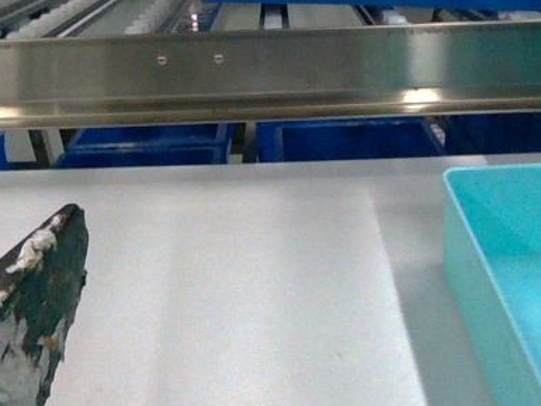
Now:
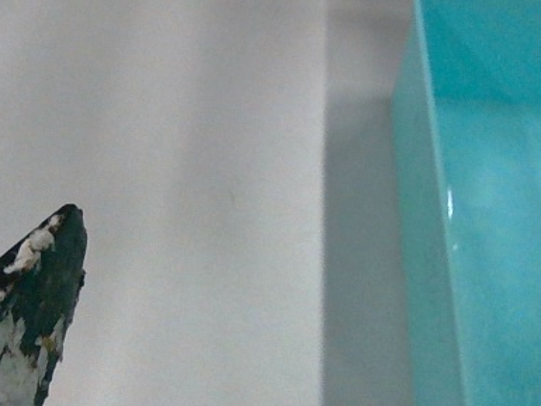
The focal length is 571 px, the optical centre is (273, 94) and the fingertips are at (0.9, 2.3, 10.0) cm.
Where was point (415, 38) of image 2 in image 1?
[452, 207]
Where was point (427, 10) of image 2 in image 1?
[455, 187]
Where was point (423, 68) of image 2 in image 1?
[465, 227]
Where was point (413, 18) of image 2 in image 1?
[446, 194]
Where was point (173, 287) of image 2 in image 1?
out of view
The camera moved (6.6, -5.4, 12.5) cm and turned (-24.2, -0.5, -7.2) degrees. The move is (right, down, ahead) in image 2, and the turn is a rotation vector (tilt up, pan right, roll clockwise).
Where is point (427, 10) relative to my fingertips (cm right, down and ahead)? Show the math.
Same point in image 1: (455, 187)
Lens distortion: small
Corrected for the turn = (455, 187) rotated by (24.2, 0.5, 7.2) degrees = (465, -35)
Shift in y = -35 - 10 = -45 px
Pixels from centre = -35 - 94 = -129 px
Depth = (focal length * move down - pixels from centre * move ahead) / shift = (571 * (-5.4) - (-129) * 12.5) / (-45) = (-3083.4 - (-1612.5)) / (-45) = -1470.9 / (-45) = 32.7 cm
Right of the camera = (x - centre x) * depth / focal length = (427 - 273) * 32.7 / 571 = 8.8 cm
Down from the camera = (y - centre y) * depth / focal length = (10 - 94) * 32.7 / 571 = -4.8 cm
From the fingertips = (right, down, depth) - fingertips = (8.8, -4.8, 32.7) - (0.9, 2.3, 10.0) = (7.9, -7.1, 22.7) cm
Between the fingers? no
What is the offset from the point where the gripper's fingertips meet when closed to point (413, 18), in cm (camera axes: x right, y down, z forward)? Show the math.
Same point in image 1: (446, 194)
Lens distortion: small
Corrected for the turn = (446, 194) rotated by (24.2, 0.5, 7.2) degrees = (454, -29)
Shift in y = -29 - 18 = -47 px
Pixels from centre = -29 - 94 = -123 px
Depth = (focal length * move down - pixels from centre * move ahead) / shift = (571 * (-5.4) - (-123) * 12.5) / (-47) = (-3083.4 - (-1537.5)) / (-47) = -1545.9 / (-47) = 32.9 cm
Right of the camera = (x - centre x) * depth / focal length = (413 - 273) * 32.9 / 571 = 8.1 cm
Down from the camera = (y - centre y) * depth / focal length = (18 - 94) * 32.9 / 571 = -4.4 cm
From the fingertips = (right, down, depth) - fingertips = (8.1, -4.4, 32.9) - (0.9, 2.3, 10.0) = (7.2, -6.7, 22.9) cm
Between the fingers? no
